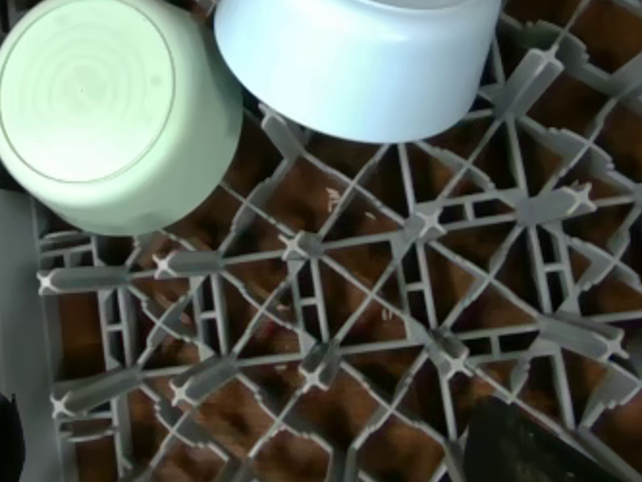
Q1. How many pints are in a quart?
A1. Two pints.

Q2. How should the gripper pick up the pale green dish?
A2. Gently, by its sides, without squeezing hard.

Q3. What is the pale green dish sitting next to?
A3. It is next to a light blue dish.

Q4. How far ahead, along the approach direction, is the dishwasher rack at [552, 236] from the gripper fingers? A rough figure will do.
A4. About 19cm.

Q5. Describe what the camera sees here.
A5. The camera looks down at a grey plastic rack with a criss-cross grid and rows of upright prongs. A pale green dish and a light blue one are at the top of the view, and a brown surface shows through the gaps in the grid.

Q6. From the jaws, how far left or right is the dishwasher rack at [552, 236]? A rough figure will do.
A6. Just about 15cm right.

